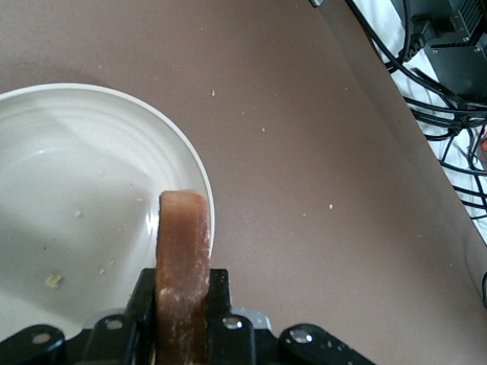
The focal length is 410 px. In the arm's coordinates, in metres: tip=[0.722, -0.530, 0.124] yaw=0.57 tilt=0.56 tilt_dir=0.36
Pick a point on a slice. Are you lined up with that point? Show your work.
Slice: pixel (182, 249)
Spot straight below the gripper: (98, 205)
Offset right in the image ≈ -0.009 m (as if seen from straight overhead; perspective puts the point's pixel right of the landing spot)
Offset up in the image ≈ 0.028 m (as if seen from straight overhead; perspective puts the point's pixel below the landing spot)
Image right, in the arm's axes = (cos(yaw), sin(yaw)) = (cos(0.57), sin(0.57)) = (0.842, 0.540)
Image up, in the arm's axes = (-sin(yaw), cos(yaw)) = (-0.540, 0.842)
Move = offset right × image right + offset up × image up = -0.009 × (0.842, 0.540) + 0.028 × (-0.540, 0.842) = (-0.023, 0.019) m
New position = tip + move = (0.722, -0.530) + (-0.023, 0.019) = (0.699, -0.511) m
Distance to move = √((-0.023)² + 0.019²) = 0.030 m
Lined up (within 0.02 m)? 0.030 ≥ 0.02, so no
